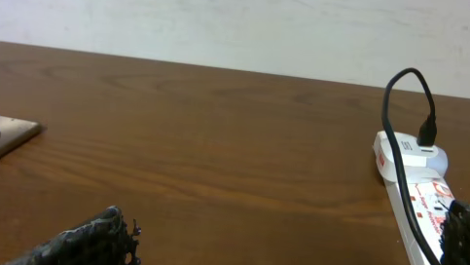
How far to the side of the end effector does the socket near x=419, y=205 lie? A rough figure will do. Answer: For the socket near x=419, y=205: 5 in right.
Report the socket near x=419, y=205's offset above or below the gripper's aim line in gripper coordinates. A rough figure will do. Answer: Go 5 in down.
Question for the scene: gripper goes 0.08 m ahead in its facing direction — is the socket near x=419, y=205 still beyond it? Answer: Yes.
